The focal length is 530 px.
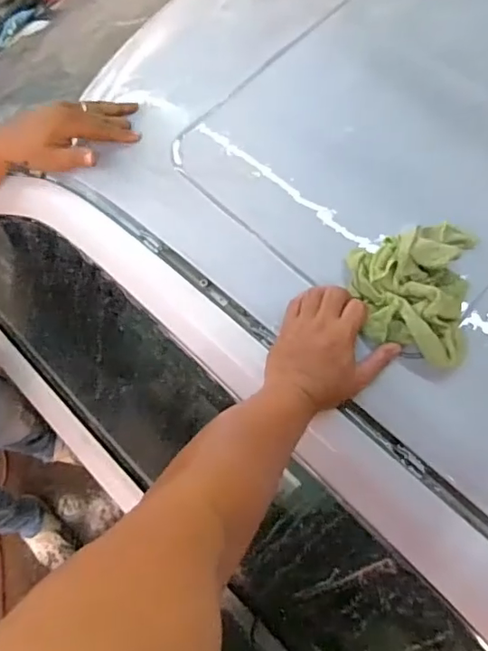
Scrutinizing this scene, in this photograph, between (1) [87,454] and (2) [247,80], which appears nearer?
(2) [247,80]

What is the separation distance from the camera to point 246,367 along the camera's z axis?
2.087 ft

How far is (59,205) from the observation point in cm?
74.0

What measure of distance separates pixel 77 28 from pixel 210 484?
988 millimetres

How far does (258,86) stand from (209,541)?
64.7 cm

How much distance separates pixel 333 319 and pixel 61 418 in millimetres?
726

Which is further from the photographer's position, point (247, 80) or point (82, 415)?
point (82, 415)

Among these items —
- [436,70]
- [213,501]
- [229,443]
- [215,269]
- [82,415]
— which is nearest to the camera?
[213,501]

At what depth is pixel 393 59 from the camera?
0.74 meters

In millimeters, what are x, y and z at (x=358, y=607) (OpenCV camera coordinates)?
(144, 353, 673)

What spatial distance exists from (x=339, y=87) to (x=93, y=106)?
0.34 meters

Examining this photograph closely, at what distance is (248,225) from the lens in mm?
670

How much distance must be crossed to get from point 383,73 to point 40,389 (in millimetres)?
876

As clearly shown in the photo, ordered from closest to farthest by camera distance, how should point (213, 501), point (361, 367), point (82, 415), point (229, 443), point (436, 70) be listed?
point (213, 501) < point (229, 443) < point (361, 367) < point (436, 70) < point (82, 415)

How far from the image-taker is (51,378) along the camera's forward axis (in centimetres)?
109.1

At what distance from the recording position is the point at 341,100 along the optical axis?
0.73m

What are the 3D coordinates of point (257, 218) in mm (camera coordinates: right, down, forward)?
(17, -138, 677)

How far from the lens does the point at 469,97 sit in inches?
28.36

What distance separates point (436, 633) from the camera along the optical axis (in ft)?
1.98

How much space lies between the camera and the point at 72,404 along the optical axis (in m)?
1.06

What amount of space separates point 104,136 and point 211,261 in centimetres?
23.3

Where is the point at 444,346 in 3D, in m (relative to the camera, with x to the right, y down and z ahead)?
(0.215, 0.022, 0.563)

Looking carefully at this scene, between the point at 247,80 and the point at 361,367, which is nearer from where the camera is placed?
the point at 361,367
